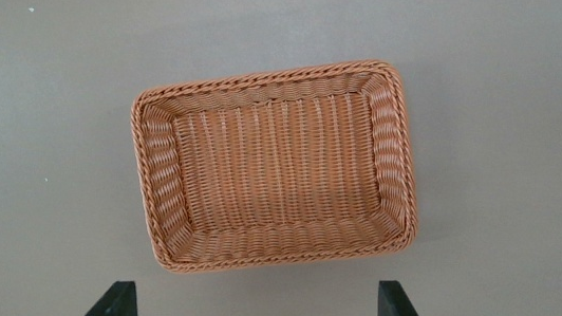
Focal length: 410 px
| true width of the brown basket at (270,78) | 0.241 m |
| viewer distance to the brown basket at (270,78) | 0.507 m |
